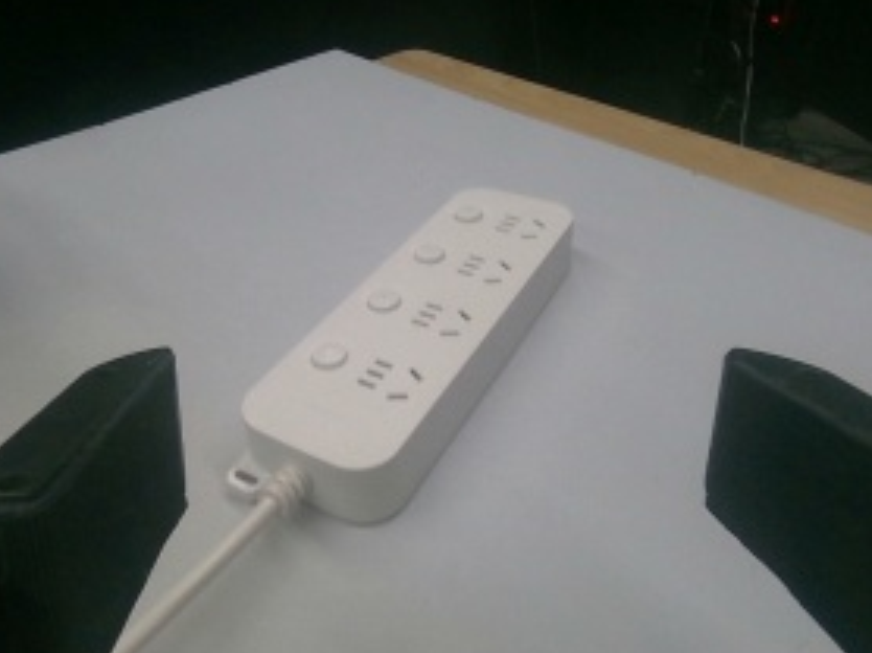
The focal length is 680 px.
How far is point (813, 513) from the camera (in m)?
0.078
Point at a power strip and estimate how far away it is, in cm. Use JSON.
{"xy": [359, 406], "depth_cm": 25.5}
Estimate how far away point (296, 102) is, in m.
0.596
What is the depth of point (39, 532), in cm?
6.1
